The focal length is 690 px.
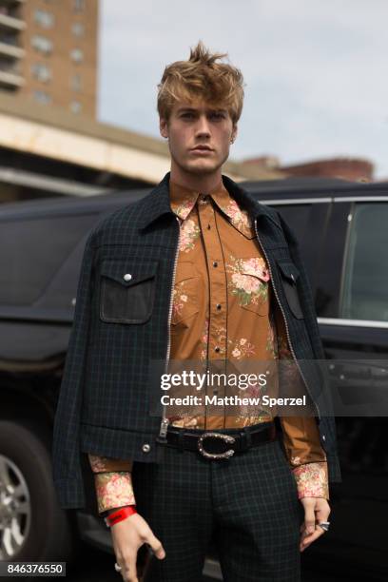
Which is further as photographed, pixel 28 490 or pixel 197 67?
pixel 28 490

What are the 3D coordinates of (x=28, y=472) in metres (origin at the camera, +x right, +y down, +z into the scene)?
(-0.76, 0.83, 3.18)

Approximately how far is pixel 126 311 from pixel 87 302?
118 mm

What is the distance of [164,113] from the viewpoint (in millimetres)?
1735

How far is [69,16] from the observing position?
243 feet

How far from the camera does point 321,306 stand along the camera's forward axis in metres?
2.73

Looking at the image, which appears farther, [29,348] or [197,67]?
[29,348]

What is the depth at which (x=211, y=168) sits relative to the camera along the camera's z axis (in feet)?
5.68

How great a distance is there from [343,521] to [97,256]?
1.38 metres

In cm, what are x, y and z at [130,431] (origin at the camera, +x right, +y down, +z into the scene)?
(-15, 33, 164)

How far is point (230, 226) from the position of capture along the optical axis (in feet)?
6.04

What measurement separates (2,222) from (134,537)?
8.57 feet

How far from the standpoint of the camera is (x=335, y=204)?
2.87 meters

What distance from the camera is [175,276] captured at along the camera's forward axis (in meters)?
1.71

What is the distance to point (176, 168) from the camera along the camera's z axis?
182cm

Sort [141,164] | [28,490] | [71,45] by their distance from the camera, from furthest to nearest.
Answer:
[71,45] > [141,164] > [28,490]

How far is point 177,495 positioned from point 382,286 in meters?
1.40

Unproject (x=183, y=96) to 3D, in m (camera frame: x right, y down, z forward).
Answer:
(-0.03, -0.47, 1.67)

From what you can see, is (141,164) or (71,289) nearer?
(71,289)

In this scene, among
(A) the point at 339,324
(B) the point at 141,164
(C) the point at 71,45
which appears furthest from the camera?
(C) the point at 71,45

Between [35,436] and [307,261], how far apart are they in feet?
4.93

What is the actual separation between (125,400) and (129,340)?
0.14m

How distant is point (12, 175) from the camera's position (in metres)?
26.6
